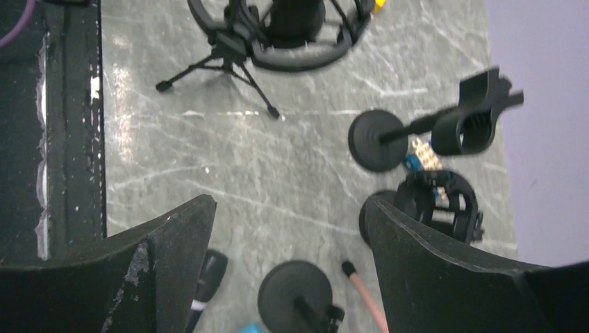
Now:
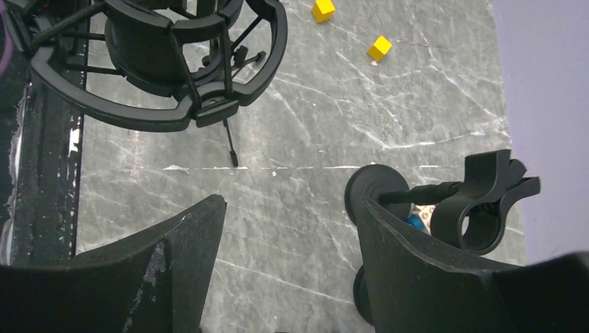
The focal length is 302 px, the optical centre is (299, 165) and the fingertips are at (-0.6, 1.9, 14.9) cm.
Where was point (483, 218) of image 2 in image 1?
[475, 131]
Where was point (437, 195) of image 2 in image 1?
[434, 120]
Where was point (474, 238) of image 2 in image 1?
[468, 145]
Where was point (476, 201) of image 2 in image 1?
[470, 110]
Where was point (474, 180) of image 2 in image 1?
[467, 99]
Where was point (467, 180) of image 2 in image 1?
[461, 102]
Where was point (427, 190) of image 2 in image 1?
[424, 120]
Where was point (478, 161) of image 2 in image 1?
[471, 83]
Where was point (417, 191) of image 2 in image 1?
[414, 124]
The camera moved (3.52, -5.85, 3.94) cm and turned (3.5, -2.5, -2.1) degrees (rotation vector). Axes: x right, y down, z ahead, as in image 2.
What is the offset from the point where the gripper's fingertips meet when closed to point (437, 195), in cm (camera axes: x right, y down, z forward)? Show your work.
In image 1: (434, 120)
Lens distortion: small
Without the rotation = (434, 120) rotated by (-3.5, 2.5, 2.1) degrees = (450, 143)
Disparity in y = 143 − 195 = -52 px
Pixels from centre = 143 − 165 = -22 px
Depth = (focal length × move down − pixels from centre × move ahead) ÷ disparity = (302 × (-5.85) − (-22) × 3.94) ÷ (-52) = (-1766.7 − (-86.68)) ÷ (-52) = -1680.02 ÷ (-52) = 32.3 cm
Right of the camera = (x − centre x) × depth ÷ focal length = (437 − 299) × 32.3 ÷ 302 = 14.8 cm
Down from the camera = (y − centre y) × depth ÷ focal length = (195 − 165) × 32.3 ÷ 302 = 3.2 cm
From the fingertips = (right, down, depth) − fingertips = (14.8, 3.2, 32.3) − (-0.6, 1.9, 14.9) = (15.4, 1.3, 17.4) cm
Between the fingers? no
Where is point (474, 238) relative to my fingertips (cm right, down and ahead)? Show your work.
In image 1: (468, 145)
Lens distortion: small
Without the rotation = (468, 145) rotated by (-3.5, 2.5, 2.1) degrees = (486, 170)
Disparity in y = 170 − 238 = -68 px
Pixels from centre = 170 − 165 = 5 px
Depth = (focal length × move down − pixels from centre × move ahead) ÷ disparity = (302 × (-5.85) − 5 × 3.94) ÷ (-68) = (-1766.7 − 19.7) ÷ (-68) = -1786.4 ÷ (-68) = 26.3 cm
Right of the camera ≈ 15.3 cm
Down from the camera ≈ 6.5 cm
From the fingertips = (right, down, depth) − fingertips = (15.3, 6.5, 26.3) − (-0.6, 1.9, 14.9) = (15.9, 4.6, 11.4) cm
Between the fingers? no
